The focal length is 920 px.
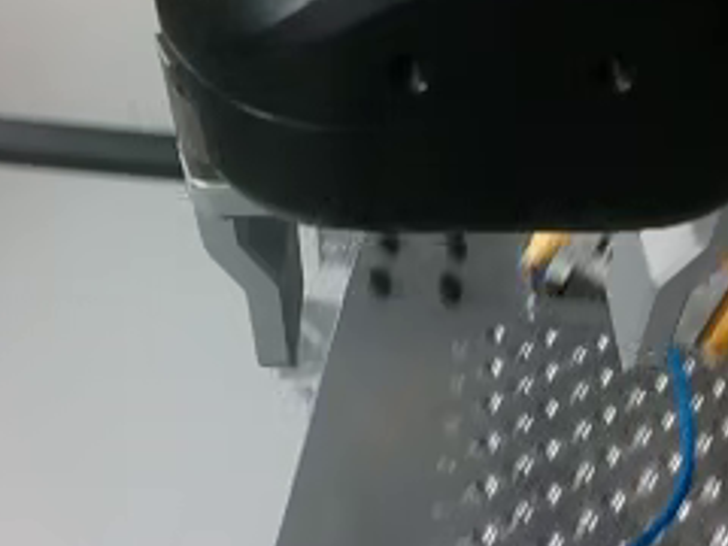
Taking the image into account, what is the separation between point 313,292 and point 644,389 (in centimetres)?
14.8

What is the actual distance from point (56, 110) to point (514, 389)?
1.66m

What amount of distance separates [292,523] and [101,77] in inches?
63.38

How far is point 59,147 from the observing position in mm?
544

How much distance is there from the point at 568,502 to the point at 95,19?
1.59 metres

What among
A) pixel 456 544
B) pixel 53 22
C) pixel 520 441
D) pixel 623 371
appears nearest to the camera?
pixel 456 544

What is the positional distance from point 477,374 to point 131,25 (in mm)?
1496

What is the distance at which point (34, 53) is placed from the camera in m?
1.75

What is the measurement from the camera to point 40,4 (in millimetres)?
1685

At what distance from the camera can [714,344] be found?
25.4 centimetres

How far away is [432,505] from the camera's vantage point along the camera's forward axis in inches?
11.42

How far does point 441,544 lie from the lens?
0.911 ft

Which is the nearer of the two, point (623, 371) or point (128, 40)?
point (623, 371)

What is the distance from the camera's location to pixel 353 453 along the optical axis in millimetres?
308

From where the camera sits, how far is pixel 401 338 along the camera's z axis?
0.35 m

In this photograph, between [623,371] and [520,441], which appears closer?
[520,441]

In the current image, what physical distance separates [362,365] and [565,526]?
98mm

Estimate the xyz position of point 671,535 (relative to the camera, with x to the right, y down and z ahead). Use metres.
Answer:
(0.095, 0.081, 0.279)

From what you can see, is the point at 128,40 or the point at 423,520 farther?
the point at 128,40

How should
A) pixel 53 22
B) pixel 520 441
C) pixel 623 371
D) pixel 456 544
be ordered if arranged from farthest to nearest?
pixel 53 22 → pixel 623 371 → pixel 520 441 → pixel 456 544

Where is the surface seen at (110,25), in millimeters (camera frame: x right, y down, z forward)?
(-454, -444, 1690)

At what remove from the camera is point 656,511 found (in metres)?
0.29

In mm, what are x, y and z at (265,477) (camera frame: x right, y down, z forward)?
(-37, 77, 344)
